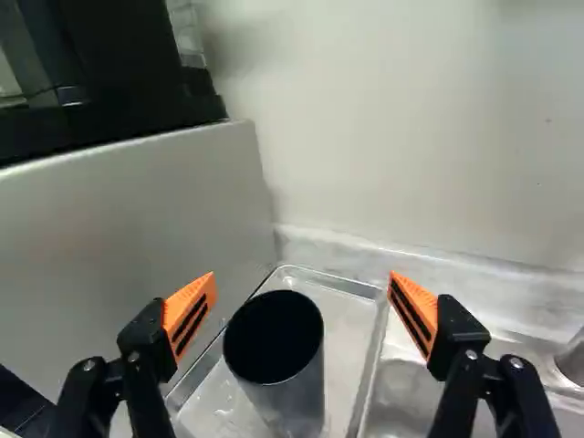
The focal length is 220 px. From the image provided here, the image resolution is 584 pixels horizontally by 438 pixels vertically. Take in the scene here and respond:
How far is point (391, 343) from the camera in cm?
34.2

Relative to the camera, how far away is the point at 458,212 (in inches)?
13.43

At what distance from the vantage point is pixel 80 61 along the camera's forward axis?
0.603 feet

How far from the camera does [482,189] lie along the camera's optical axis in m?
0.313

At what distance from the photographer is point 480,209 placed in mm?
326

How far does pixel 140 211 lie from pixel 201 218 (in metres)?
0.075

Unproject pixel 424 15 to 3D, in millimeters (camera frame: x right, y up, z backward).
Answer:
(149, 255, -254)

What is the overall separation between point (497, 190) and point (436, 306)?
285 millimetres

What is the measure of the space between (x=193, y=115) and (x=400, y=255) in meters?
0.393

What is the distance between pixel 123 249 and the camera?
0.684 ft

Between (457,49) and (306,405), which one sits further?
(457,49)

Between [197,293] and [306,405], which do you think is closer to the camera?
[197,293]

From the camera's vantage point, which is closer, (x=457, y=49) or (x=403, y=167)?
(x=457, y=49)

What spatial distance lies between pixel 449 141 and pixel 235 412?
0.462 metres

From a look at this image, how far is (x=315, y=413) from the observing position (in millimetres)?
215

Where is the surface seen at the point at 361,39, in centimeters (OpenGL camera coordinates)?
(8.4, 25.5, -29.2)

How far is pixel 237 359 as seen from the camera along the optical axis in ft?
0.634

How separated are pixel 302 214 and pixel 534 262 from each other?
0.394 m

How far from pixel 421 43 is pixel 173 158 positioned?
0.330m

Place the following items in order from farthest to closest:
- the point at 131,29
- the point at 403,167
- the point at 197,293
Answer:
the point at 403,167 > the point at 131,29 > the point at 197,293

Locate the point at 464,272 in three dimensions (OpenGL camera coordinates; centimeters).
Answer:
(27.0, -7.3, -35.6)

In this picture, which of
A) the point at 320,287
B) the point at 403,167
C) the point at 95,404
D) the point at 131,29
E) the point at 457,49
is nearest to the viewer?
the point at 95,404

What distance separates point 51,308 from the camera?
166mm
